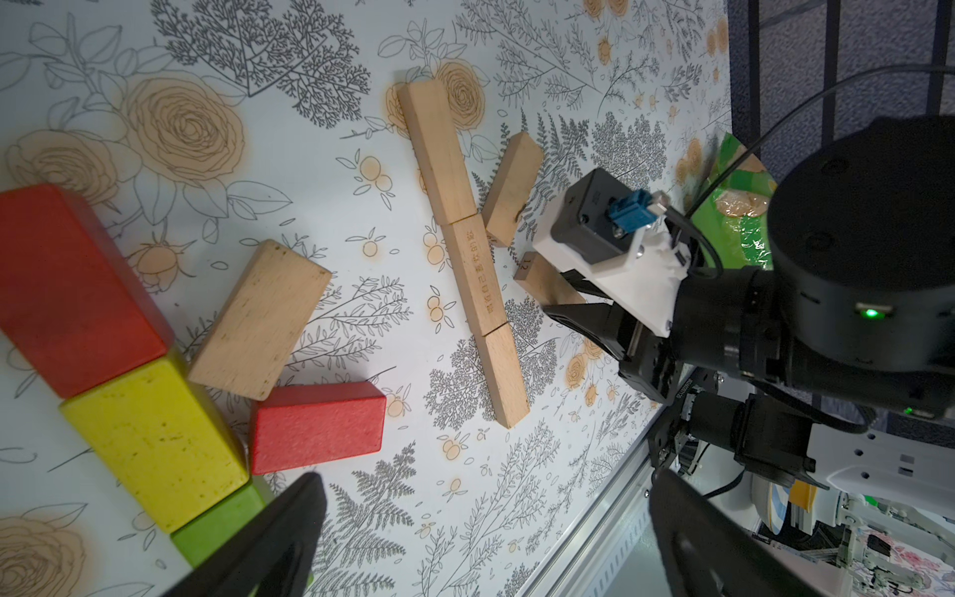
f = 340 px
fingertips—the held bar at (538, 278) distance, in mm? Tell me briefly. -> Roughly 186 millimetres.
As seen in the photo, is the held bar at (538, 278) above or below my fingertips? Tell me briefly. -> In the photo, the held bar at (538, 278) is above the fingertips.
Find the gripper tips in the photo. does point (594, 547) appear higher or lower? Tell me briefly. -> In the photo, point (594, 547) appears lower than the gripper tips.
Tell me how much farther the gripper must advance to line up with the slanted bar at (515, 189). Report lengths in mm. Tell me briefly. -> That'd be 183 millimetres.
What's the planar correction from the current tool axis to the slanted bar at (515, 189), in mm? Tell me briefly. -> Move the gripper 24 millimetres right and 44 millimetres up.
